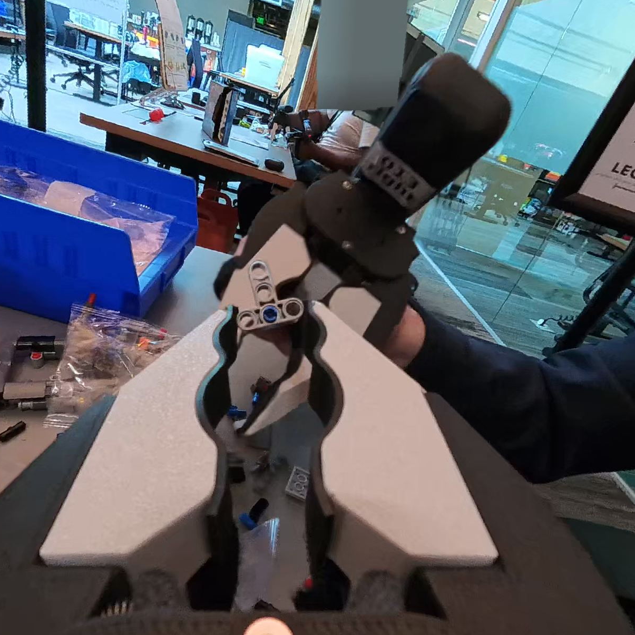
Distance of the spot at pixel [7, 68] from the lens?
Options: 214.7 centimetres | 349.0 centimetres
349.0 centimetres
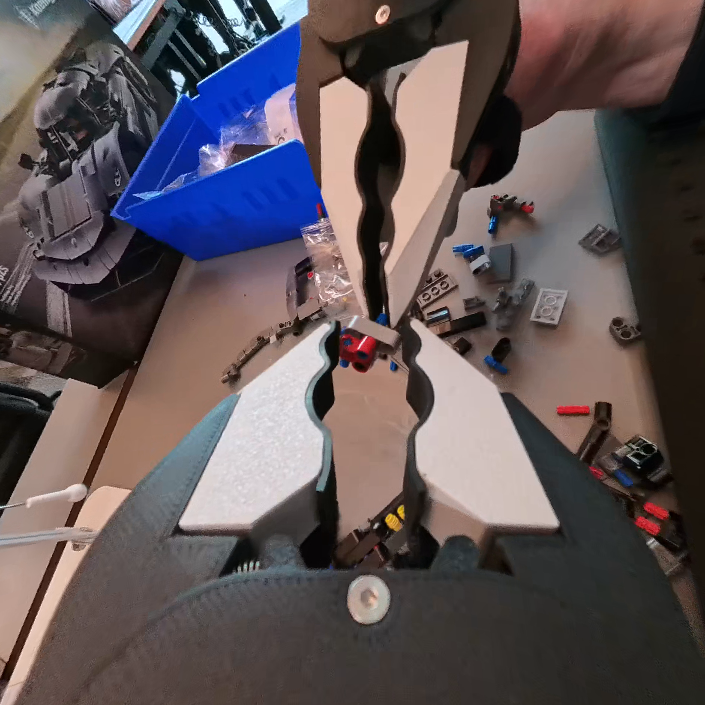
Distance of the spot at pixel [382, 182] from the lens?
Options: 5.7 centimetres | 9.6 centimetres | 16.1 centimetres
16.1 centimetres
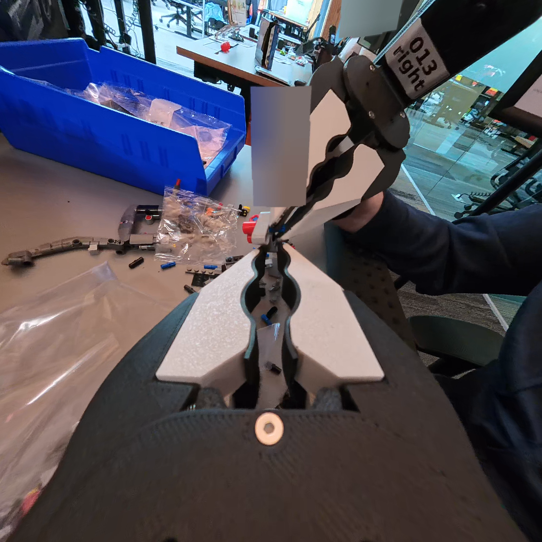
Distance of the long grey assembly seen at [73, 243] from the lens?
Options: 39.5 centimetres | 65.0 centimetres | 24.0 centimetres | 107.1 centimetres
24.0 centimetres
